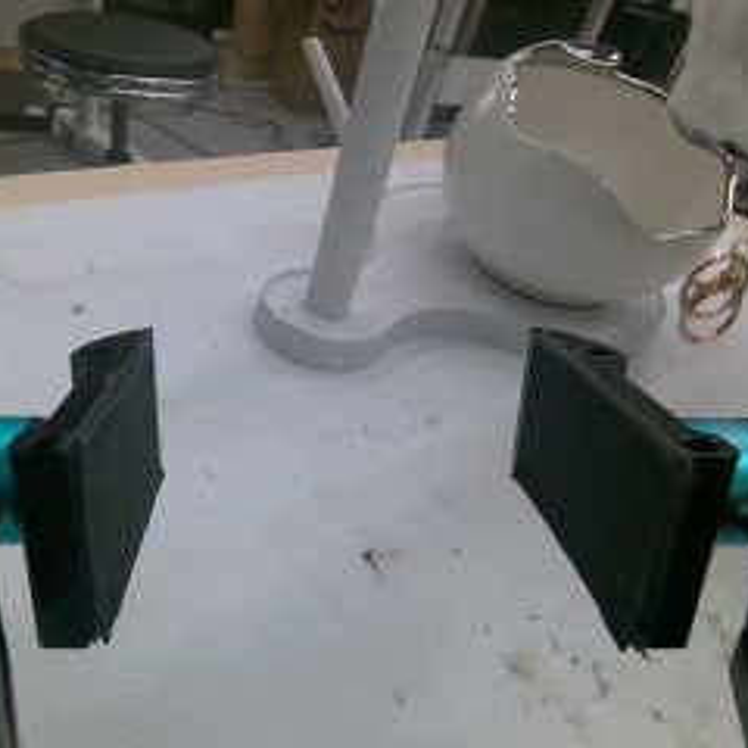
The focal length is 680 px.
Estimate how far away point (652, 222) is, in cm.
35.1
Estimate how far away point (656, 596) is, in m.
0.076
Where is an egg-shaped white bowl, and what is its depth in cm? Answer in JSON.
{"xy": [590, 191], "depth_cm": 27.5}
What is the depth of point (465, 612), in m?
0.202
